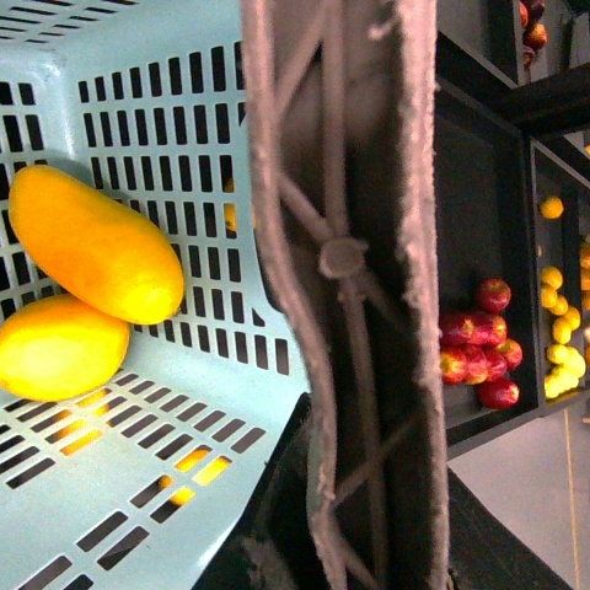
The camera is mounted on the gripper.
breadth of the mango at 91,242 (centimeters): 5.8
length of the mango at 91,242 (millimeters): 111
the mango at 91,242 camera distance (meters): 0.269
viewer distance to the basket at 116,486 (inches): 9.8
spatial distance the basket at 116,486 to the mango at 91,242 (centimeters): 13.0
